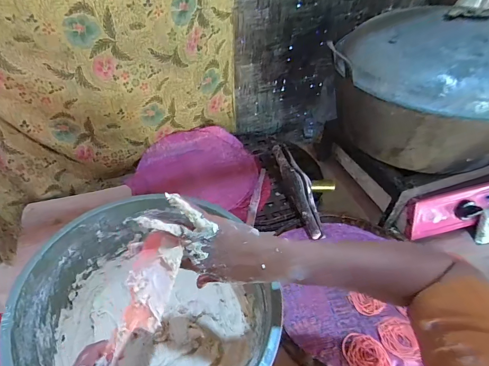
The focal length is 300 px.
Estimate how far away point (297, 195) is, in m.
0.764
